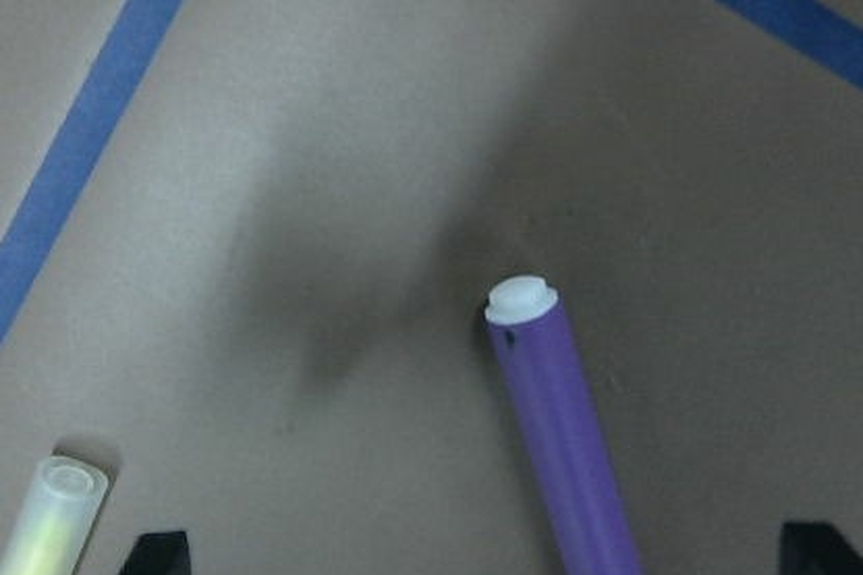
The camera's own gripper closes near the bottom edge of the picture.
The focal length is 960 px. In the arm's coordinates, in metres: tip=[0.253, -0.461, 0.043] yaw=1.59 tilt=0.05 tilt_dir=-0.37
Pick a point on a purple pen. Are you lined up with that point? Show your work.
Purple pen: pixel (525, 314)
Where the gripper would land: (466, 430)
Gap right in the image ~ 0.013 m
Gap up in the image ~ 0.030 m
Image right, in the arm's axes = (cos(yaw), sin(yaw)) = (cos(1.59), sin(1.59)) = (-0.019, 1.000)
Image up, in the arm's axes = (-sin(yaw), cos(yaw)) = (-1.000, -0.019)
Move = gap right * image right + gap up * image up = 0.013 * (-0.019, 1.000) + 0.030 * (-1.000, -0.019) = (-0.030, 0.012) m
Goal = tip + move = (0.253, -0.461) + (-0.030, 0.012) = (0.223, -0.449) m
Distance to move = sqrt((-0.030)**2 + 0.012**2) = 0.032 m
Lined up (within 0.02 m)? 0.032 >= 0.02, so no
